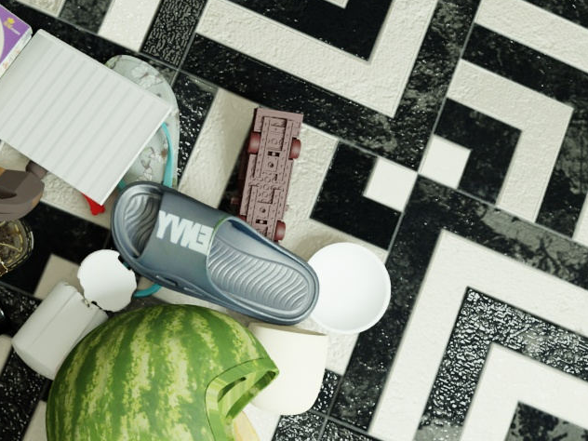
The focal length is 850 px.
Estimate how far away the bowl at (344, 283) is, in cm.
104.9
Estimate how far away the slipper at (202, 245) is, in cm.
97.6
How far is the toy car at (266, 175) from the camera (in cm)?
104.0
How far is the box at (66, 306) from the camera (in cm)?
99.0
